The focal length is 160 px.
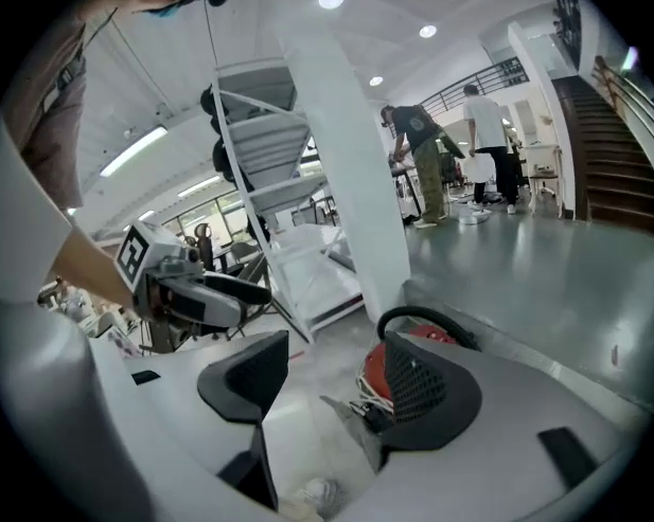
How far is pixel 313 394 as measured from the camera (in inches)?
28.41

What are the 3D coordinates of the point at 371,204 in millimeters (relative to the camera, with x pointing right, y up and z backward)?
(211, 266, -715)

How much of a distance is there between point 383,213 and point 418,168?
4.230 ft

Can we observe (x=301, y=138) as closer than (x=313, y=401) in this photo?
No

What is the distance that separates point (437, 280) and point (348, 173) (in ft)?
2.502

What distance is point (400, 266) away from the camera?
0.837 meters

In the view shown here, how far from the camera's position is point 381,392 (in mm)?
289

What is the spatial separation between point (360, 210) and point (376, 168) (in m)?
0.216

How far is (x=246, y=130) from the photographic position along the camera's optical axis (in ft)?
2.333

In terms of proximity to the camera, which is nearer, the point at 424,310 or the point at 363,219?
the point at 424,310

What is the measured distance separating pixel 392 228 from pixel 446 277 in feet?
1.476

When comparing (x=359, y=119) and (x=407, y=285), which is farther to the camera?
(x=407, y=285)

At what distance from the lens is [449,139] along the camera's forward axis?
1.121 m

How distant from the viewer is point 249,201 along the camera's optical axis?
73.2cm

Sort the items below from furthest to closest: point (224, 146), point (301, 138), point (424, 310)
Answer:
point (301, 138)
point (224, 146)
point (424, 310)

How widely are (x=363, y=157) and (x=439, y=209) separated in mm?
1430

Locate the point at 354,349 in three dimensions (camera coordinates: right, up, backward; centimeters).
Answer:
(17.1, -56.0, -92.6)

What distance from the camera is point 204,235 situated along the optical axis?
1395 mm

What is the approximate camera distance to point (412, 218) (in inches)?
82.29

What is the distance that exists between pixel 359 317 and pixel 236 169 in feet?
4.052

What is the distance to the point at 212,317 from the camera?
0.422 feet

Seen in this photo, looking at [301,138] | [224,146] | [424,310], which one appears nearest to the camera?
[424,310]

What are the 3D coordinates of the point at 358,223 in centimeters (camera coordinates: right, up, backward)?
(14.9, 17.4, -72.9)
